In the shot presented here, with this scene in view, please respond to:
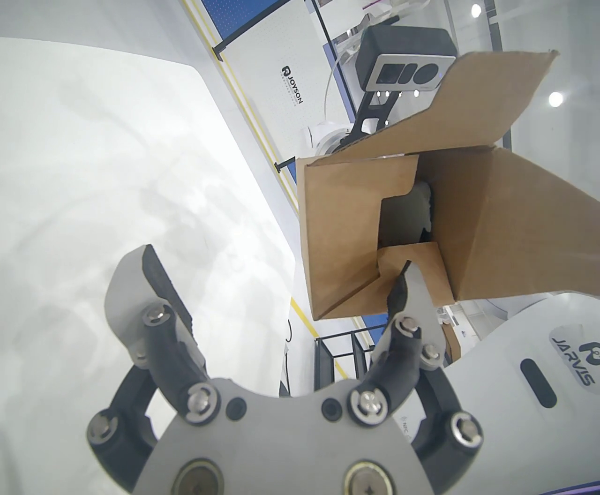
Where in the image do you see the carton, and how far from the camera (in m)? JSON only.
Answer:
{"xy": [491, 221], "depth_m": 0.095}

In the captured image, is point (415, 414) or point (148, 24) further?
point (148, 24)

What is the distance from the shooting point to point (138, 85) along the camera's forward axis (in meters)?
0.32

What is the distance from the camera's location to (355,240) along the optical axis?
0.11 meters

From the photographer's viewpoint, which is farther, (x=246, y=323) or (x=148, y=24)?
(x=148, y=24)

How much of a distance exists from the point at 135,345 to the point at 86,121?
0.950ft

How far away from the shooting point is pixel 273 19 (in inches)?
84.30

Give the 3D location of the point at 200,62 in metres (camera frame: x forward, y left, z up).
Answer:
(1.979, 0.798, 1.744)

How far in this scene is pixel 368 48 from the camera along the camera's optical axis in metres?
0.15

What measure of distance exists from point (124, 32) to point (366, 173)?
191.7 centimetres

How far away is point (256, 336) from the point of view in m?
0.42

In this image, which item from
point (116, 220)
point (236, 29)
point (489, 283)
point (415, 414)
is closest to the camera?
point (489, 283)

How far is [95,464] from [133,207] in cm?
24.2

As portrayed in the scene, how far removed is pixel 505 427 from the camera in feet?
0.92

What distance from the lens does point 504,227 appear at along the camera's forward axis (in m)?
0.09

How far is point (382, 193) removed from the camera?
0.10 metres

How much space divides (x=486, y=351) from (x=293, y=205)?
2966 millimetres

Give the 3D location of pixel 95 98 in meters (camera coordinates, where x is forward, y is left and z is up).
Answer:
(0.247, 0.227, 0.182)
